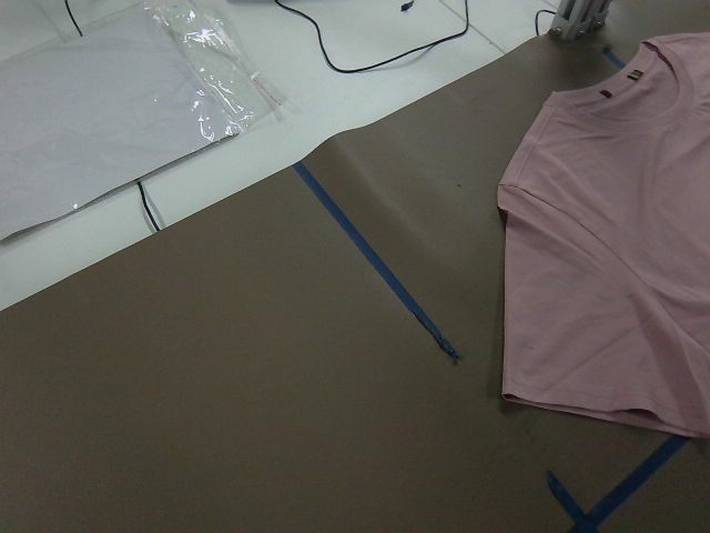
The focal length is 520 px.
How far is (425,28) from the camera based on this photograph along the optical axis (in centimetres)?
79.7

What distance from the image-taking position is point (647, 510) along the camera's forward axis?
1.238 feet

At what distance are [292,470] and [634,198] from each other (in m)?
0.41

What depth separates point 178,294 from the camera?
457mm

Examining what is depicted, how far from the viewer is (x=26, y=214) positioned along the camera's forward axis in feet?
2.01

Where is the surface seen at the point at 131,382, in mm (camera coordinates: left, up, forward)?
(182, -92, 419)

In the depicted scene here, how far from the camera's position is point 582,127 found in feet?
1.83

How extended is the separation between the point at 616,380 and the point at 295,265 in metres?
0.29

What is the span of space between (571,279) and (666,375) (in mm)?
108

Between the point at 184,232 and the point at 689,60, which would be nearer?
the point at 184,232

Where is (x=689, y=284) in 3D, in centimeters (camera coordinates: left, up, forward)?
(-30.3, -1.4, 46.7)

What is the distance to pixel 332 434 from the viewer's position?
401mm

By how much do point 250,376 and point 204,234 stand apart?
0.486ft

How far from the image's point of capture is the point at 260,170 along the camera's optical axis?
0.66 m

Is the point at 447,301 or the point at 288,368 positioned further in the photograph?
the point at 447,301

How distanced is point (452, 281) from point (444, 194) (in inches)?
3.82

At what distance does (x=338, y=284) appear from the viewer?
1.520 feet

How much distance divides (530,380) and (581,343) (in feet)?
0.19

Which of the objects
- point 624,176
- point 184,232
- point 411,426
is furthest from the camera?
point 624,176

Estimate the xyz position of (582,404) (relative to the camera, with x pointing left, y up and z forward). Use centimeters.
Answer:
(-18.2, -10.8, 41.3)

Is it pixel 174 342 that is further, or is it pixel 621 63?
pixel 621 63

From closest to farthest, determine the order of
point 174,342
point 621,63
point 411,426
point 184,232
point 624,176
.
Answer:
point 411,426 < point 174,342 < point 184,232 < point 624,176 < point 621,63

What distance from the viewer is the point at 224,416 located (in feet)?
1.33
